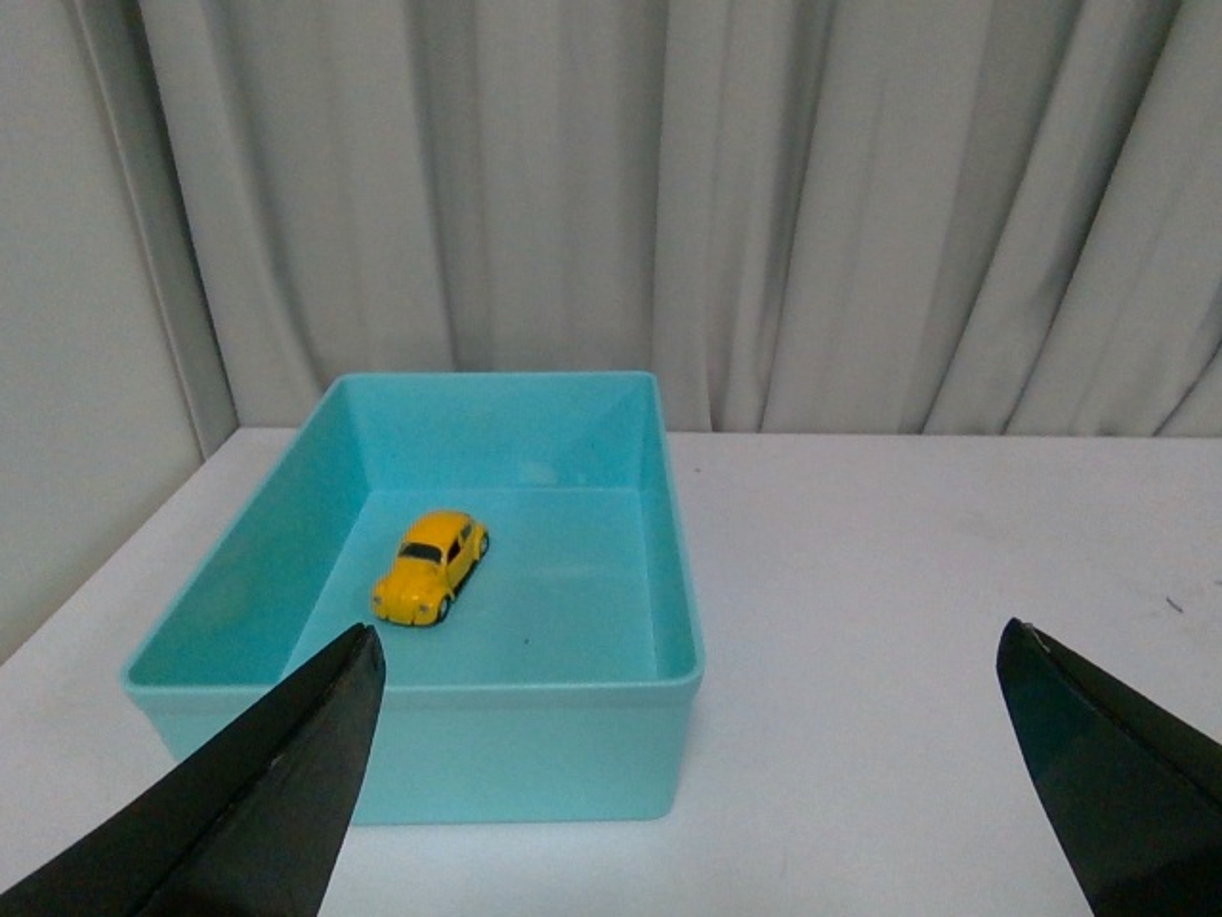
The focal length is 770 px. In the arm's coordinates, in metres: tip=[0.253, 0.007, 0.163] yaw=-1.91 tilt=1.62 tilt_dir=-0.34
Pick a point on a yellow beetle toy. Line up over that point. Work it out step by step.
Yellow beetle toy: pixel (432, 566)
Where the gripper would land: below the image
Gap right in the image ≈ -0.112 m
Gap up in the image ≈ 0.301 m
Image right, in the arm's axes = (cos(yaw), sin(yaw)) = (cos(-1.91), sin(-1.91)) = (-0.333, -0.943)
Image up, in the arm's axes = (-sin(yaw), cos(yaw)) = (0.943, -0.333)
Move = gap right × image right + gap up × image up = -0.112 × (-0.333, -0.943) + 0.301 × (0.943, -0.333) = (0.321, 0.005) m
Target = tip + move = (0.253, 0.007) + (0.321, 0.005) = (0.574, 0.012) m
Length of the move = √(0.321² + 0.005²) = 0.321 m
Already lined up (within 0.02 m)? 0.321 ≥ 0.02, so no
